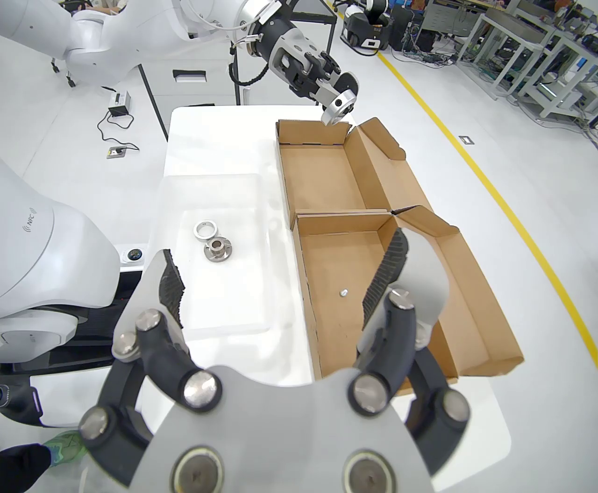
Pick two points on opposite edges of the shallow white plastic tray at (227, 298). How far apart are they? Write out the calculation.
True size ~ 30.6 cm
Opposite edges: (203, 175), (211, 336)
Size in pixels = sqrt((211 - 203)**2 + (336 - 175)**2) = 161 px
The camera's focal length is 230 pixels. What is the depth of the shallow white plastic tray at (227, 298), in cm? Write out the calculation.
Distance = focal length * true size / size in pixels = 230 * 30.6 / 161 = 43.7 cm
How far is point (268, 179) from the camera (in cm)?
59.0
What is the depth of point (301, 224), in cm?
46.7
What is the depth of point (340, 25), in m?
3.188
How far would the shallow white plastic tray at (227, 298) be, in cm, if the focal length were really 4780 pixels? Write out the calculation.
Distance = focal length * true size / size in pixels = 4780 * 30.6 / 161 = 908.5 cm
